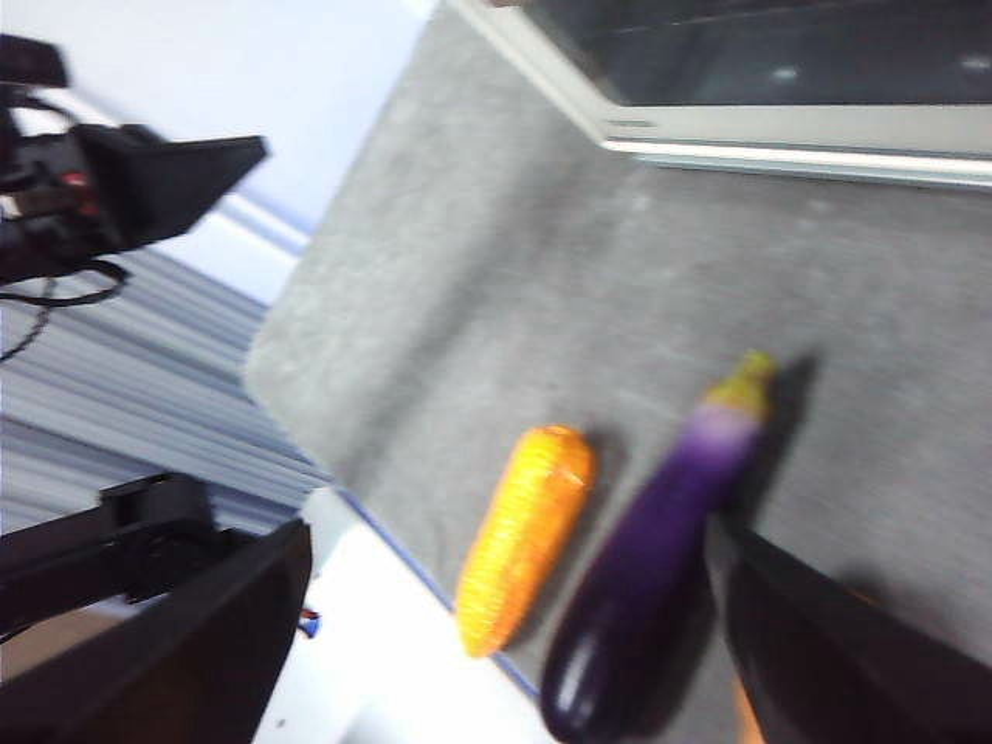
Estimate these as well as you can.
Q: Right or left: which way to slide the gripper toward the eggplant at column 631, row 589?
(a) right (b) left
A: a
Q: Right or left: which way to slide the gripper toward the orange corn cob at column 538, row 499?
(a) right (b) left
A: a
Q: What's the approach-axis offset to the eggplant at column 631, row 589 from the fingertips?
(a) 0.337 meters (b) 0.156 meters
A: b
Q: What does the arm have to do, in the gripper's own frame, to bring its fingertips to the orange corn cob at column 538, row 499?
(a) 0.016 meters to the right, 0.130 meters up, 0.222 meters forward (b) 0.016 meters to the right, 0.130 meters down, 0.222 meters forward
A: b
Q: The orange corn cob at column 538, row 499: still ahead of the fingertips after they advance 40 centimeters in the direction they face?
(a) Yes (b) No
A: b
